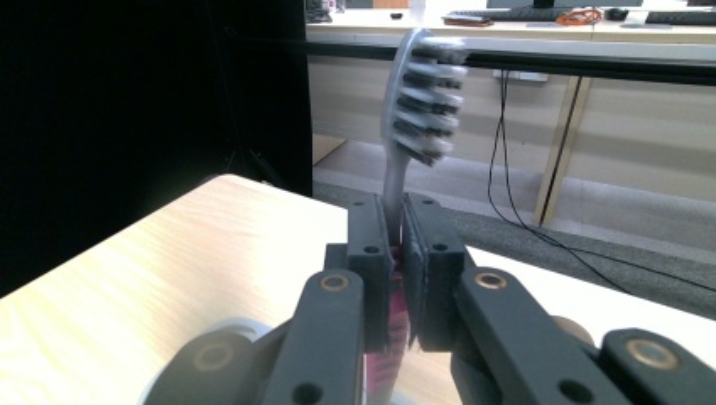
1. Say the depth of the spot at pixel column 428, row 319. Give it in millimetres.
82 mm.
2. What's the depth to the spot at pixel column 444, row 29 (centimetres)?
128.1 cm.
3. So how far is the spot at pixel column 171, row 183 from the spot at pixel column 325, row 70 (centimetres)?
81.9 cm.
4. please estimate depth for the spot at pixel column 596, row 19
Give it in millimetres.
1252 mm.
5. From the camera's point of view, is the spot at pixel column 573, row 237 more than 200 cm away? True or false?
False.
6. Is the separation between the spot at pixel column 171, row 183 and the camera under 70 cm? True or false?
False.
